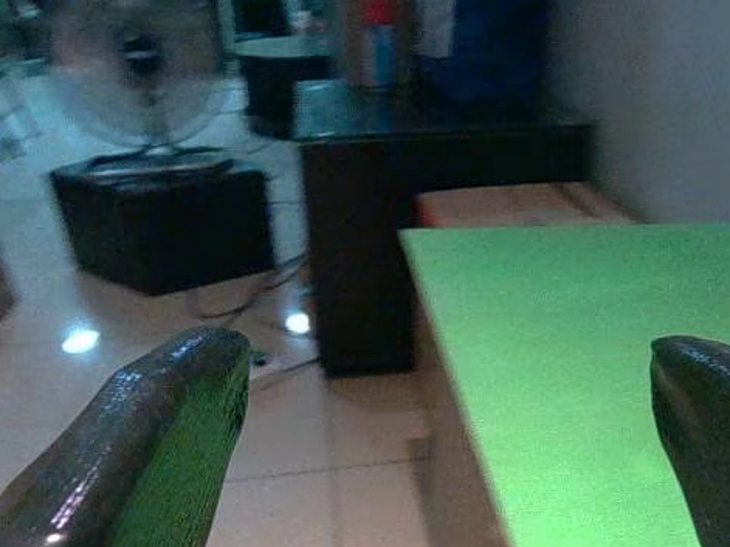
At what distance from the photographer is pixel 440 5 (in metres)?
1.179

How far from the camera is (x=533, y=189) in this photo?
1054 millimetres

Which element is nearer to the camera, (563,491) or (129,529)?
(129,529)

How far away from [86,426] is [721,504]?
0.258ft

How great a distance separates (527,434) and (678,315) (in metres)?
0.234

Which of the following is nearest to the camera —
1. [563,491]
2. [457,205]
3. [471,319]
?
[563,491]

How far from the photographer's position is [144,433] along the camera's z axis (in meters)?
0.069

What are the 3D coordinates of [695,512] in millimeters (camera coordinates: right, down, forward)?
(47, 34, 84)

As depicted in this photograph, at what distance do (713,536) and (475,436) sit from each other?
0.364 metres

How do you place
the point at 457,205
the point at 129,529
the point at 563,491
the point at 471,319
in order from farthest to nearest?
the point at 457,205, the point at 471,319, the point at 563,491, the point at 129,529

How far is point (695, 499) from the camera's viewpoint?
0.276ft

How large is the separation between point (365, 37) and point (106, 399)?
129.7cm

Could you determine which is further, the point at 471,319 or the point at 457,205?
the point at 457,205

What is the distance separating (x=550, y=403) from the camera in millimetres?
460

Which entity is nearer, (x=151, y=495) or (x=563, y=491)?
(x=151, y=495)

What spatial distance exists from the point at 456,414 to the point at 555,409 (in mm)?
77

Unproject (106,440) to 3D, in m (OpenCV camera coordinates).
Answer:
(-0.027, 0.018, 0.067)

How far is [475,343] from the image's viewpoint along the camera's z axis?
0.525 m

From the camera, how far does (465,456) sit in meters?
0.466

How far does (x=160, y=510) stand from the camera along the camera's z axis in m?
0.070

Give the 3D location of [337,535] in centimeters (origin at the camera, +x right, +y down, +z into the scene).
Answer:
(-4.2, 40.6, 95.3)

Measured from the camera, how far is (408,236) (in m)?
0.714

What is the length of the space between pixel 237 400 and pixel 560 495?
0.345 m
